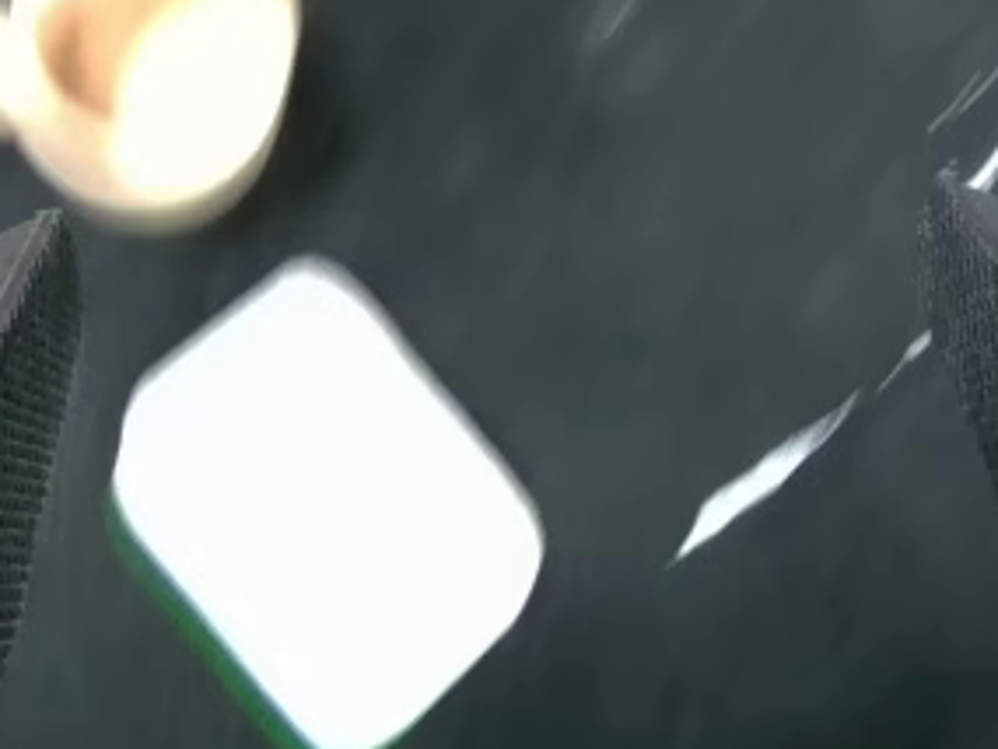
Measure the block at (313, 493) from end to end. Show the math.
Real span ~ 9.1 cm
Opposite edges: (187, 339), (462, 675)
Apparent span = sqrt((462 - 187)**2 + (675 - 339)**2) = 434 px
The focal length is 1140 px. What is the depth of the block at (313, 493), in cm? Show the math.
Depth = focal length * real span / apparent span = 1140 * 9.1 / 434 = 23.9 cm
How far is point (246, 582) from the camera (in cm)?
23.0
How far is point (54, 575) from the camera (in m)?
0.242
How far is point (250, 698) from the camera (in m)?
0.246
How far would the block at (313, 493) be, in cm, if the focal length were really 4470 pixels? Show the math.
Depth = focal length * real span / apparent span = 4470 * 9.1 / 434 = 93.7 cm
